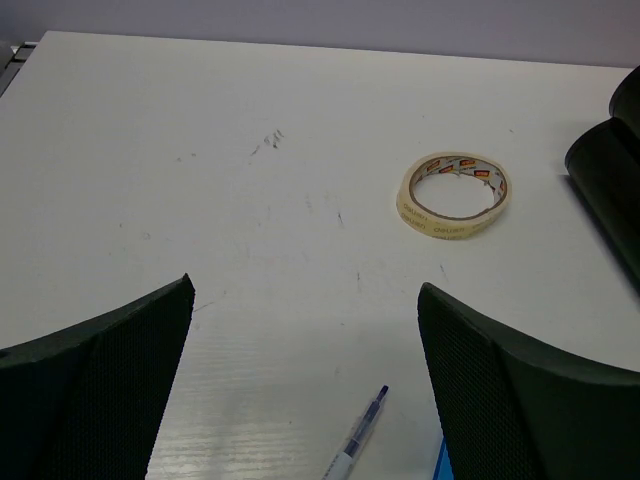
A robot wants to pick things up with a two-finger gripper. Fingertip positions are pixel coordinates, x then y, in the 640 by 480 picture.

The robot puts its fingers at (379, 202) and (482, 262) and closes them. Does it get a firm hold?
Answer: No

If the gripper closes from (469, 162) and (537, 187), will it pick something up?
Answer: No

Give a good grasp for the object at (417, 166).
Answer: [[396, 179], [497, 229]]

